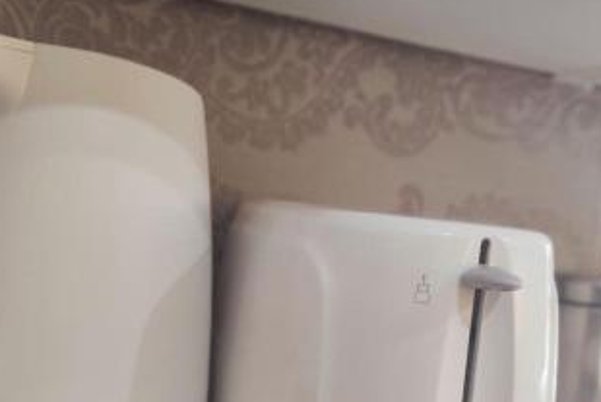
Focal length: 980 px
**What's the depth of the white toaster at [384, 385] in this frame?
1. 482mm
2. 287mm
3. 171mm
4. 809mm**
1

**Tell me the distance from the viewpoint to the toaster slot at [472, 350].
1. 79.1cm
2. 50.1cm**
2

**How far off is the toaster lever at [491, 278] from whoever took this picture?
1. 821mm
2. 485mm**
2

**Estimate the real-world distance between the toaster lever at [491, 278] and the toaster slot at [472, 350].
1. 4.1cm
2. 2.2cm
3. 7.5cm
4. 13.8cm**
1

